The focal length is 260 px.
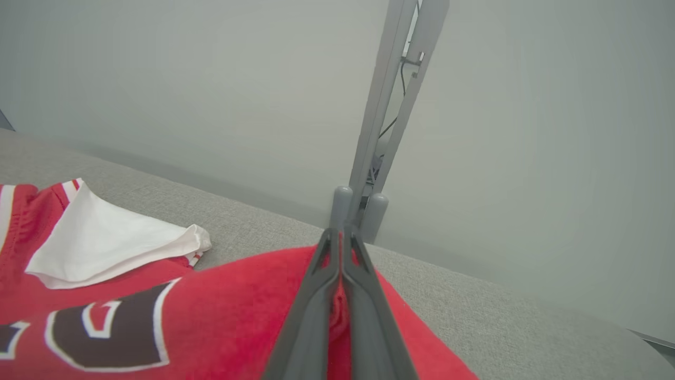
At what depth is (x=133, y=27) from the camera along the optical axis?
43.1 centimetres

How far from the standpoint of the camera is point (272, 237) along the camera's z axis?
0.859 ft

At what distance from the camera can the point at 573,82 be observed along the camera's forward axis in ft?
1.064

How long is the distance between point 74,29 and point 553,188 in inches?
35.48

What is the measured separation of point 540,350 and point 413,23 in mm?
398

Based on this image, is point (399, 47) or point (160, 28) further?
point (160, 28)

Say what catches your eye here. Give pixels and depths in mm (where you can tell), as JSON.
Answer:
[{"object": "grey metal post", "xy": [377, 92], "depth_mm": 402}, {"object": "red fabric", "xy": [222, 322]}]

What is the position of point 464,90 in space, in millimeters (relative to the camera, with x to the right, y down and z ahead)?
(187, -176, 371)

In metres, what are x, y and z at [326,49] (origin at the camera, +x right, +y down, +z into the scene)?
(-0.014, -0.243, 0.386)

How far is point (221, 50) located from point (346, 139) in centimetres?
25.3

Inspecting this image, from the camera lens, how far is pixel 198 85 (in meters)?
0.474

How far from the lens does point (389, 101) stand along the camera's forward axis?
1.333ft

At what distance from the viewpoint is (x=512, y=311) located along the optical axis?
237 mm

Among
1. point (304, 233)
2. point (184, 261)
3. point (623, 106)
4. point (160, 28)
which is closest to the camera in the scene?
point (184, 261)

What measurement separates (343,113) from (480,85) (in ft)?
0.682

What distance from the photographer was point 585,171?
383 millimetres

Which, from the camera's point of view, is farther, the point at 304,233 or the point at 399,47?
the point at 399,47

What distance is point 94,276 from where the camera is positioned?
181 mm
